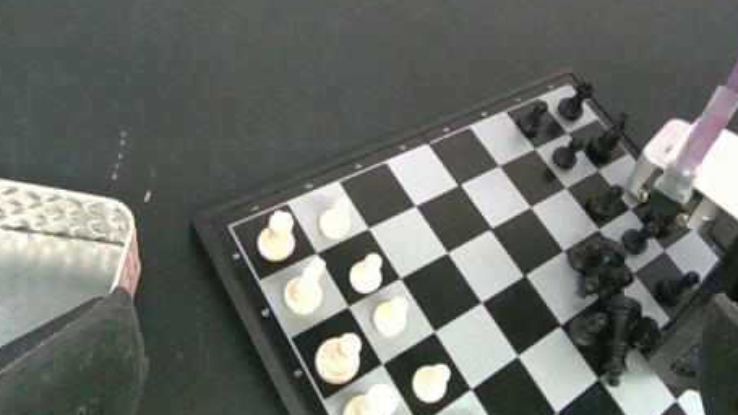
> How far does the hand have to reach forward to get level with the board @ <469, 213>, in cm?
23.1 cm
> What side-to-side motion aligns the claw with the board, in cm?
Right by 2.4 cm
> How far to the side of the end effector does the silver tray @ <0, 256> lie, in cm?
Left by 19.4 cm
> Looking at this frame, how far are the fingertips from the pawn @ <364, 278>, in cm?
22.3 cm
> Tell me the distance between the camera and the silver tray. Give it in cm.
28.8 cm
